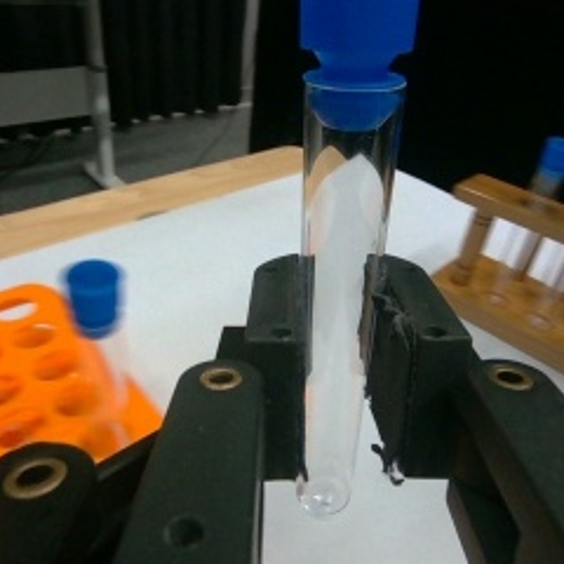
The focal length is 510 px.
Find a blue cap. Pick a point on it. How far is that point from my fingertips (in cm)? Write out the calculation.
Where the fingertips would meet: pixel (330, 316), depth ~ 11.4 cm
Blue cap: pixel (95, 276), depth ~ 14.5 cm
Forward = object depth - fingertip depth = 14.5 - 11.4 = 3.1 cm
Right of the fingertips ~ -6.4 cm
Down from the fingertips ~ -0.9 cm
Straight-line distance = sqrt(forward**2 + right**2 + down**2) = sqrt(3.1**2 + (-6.4)**2 + (-0.9)**2) = 7.2 cm
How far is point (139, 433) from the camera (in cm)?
18.5
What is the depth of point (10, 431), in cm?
18.2
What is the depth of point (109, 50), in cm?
202.3
